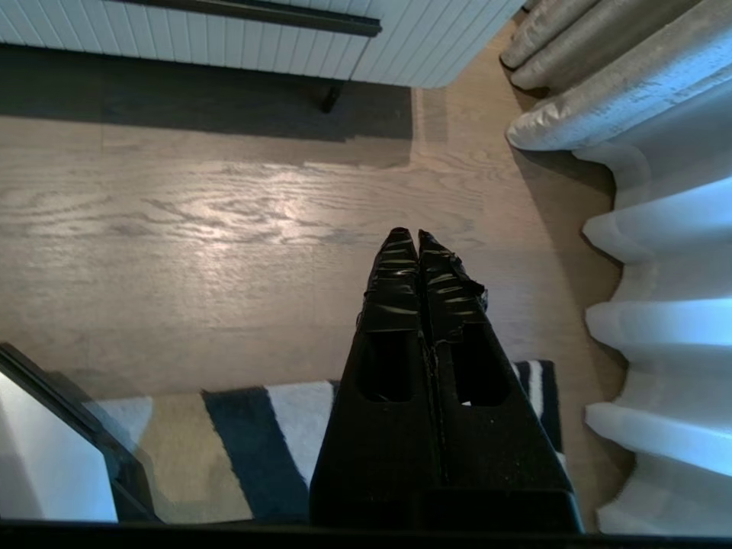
### is the point at column 566, row 257 further away than 1.8 m from cam
Yes or no?
No.

### Is the point at column 278, row 216 nearer than 0.4 m to the camera or not? Yes or no?
No.

### depth from camera for the point at column 627, row 275
Tell me briefly.
Roughly 0.935 m.

### Which is closer to where the photo was taken from, the point at column 656, row 110 or the point at column 577, row 169? Answer in a sentence.
The point at column 656, row 110 is the nearer one.

### If you measured straight from the point at column 656, row 110 to the point at column 577, row 169 with a ruler, what would you get? Answer in a sentence.
I'd say 0.228 m.

### Report the depth value at the point at column 442, row 66. Tell me briefly.
Close to 0.670 m.

